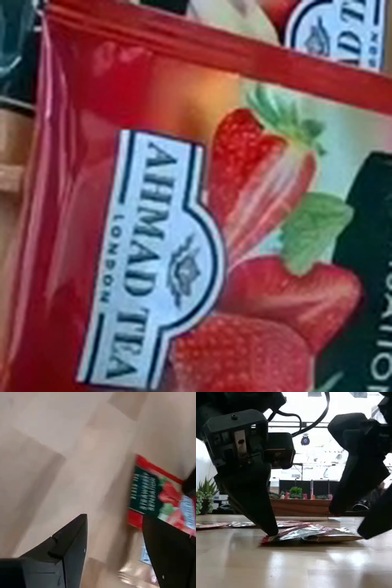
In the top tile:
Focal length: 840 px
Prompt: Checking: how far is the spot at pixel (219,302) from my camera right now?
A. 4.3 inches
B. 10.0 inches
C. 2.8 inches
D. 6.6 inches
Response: A

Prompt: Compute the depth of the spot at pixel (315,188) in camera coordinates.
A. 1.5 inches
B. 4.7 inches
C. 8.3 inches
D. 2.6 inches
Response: B

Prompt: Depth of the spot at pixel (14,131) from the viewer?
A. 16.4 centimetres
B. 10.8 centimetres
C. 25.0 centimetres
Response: B

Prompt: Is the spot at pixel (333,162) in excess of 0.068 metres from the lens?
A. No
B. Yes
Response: B

